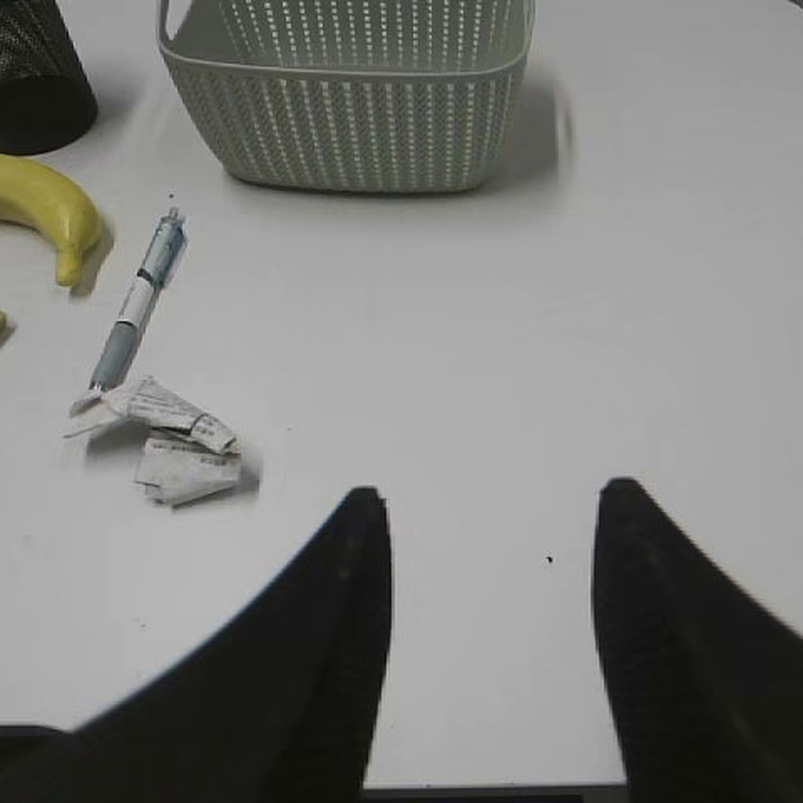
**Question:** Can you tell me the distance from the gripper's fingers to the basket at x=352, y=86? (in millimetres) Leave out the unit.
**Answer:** 364

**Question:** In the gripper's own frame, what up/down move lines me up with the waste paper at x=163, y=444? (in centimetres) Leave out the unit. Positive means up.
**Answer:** -11.1

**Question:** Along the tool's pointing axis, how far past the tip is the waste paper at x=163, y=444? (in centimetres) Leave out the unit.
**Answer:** 22.9

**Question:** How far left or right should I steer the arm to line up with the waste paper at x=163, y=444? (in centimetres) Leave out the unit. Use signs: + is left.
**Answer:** 14.6

